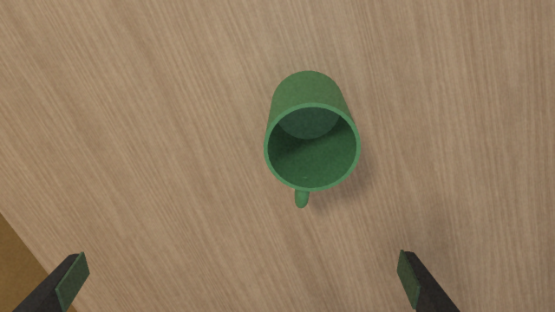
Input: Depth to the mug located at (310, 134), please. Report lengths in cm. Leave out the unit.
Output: 36.1
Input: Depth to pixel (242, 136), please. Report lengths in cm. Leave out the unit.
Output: 36.9
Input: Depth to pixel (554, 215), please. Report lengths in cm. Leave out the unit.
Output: 39.3
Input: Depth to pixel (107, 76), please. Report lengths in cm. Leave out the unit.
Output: 34.9
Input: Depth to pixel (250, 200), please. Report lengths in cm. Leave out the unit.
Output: 40.1
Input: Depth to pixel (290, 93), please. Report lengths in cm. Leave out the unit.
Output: 28.5
